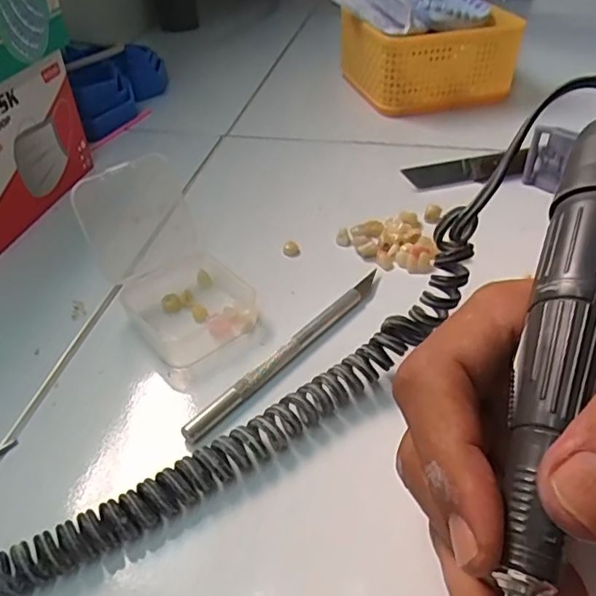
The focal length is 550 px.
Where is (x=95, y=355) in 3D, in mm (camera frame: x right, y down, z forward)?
(-97, 27, 263)

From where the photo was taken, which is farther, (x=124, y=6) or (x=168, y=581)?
(x=124, y=6)

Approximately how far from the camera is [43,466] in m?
0.227

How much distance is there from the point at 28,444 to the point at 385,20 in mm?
443

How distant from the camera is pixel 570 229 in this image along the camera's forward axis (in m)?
0.163

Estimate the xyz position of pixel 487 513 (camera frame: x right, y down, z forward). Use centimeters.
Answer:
(4.4, 5.0, 12.7)

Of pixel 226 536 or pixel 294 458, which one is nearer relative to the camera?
pixel 226 536

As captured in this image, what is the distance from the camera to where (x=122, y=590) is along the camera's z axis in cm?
18.7

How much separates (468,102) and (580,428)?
1.369ft

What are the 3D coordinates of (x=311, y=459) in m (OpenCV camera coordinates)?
(0.005, 0.065, 0.222)

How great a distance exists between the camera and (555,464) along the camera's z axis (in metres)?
0.123

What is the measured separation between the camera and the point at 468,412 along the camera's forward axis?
142 mm

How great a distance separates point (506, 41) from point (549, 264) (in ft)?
1.217

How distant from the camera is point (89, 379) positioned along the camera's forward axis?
10.11 inches

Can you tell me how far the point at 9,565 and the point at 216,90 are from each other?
0.750 m

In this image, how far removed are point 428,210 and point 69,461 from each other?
0.245 metres

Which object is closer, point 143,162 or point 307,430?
point 307,430

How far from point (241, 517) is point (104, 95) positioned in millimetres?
374

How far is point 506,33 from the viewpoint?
1.481ft

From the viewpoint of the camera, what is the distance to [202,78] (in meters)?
0.799

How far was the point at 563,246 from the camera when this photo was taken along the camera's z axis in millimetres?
161

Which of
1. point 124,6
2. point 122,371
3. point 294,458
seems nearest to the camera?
point 294,458

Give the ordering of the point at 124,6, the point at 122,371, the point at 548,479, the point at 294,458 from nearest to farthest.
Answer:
the point at 548,479, the point at 294,458, the point at 122,371, the point at 124,6
